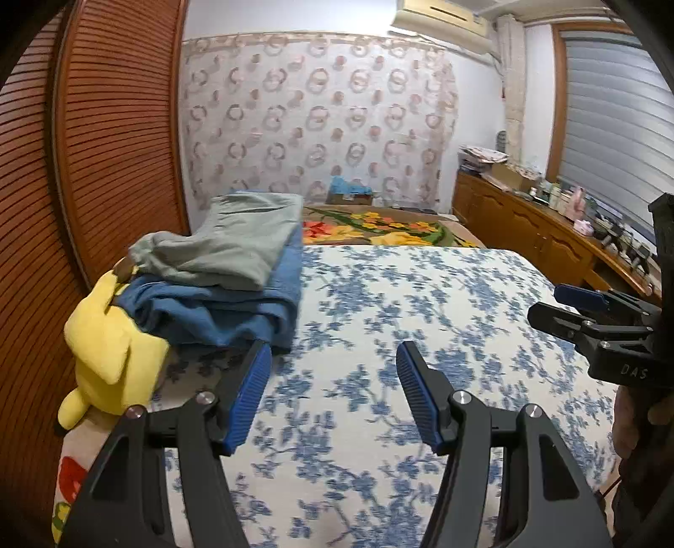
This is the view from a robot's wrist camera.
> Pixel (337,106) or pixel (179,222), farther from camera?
Pixel (337,106)
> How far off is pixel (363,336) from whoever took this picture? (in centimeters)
28.9cm
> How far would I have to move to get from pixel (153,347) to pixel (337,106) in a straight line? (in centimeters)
199.9cm
